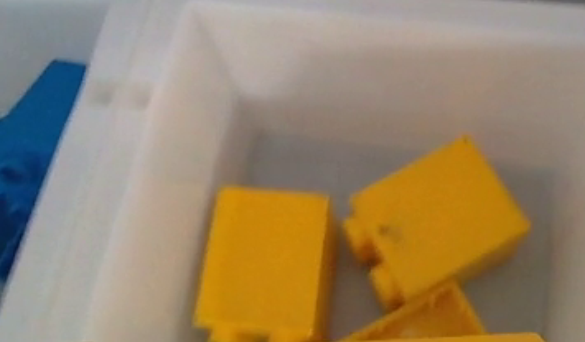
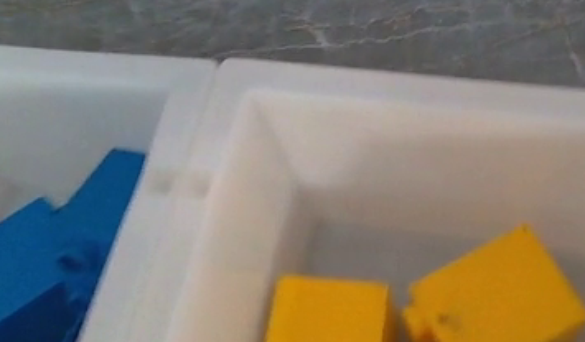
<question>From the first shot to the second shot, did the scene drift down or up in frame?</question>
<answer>Down</answer>
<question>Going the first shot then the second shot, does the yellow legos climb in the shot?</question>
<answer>No</answer>
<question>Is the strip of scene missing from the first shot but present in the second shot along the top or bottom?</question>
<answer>Top</answer>
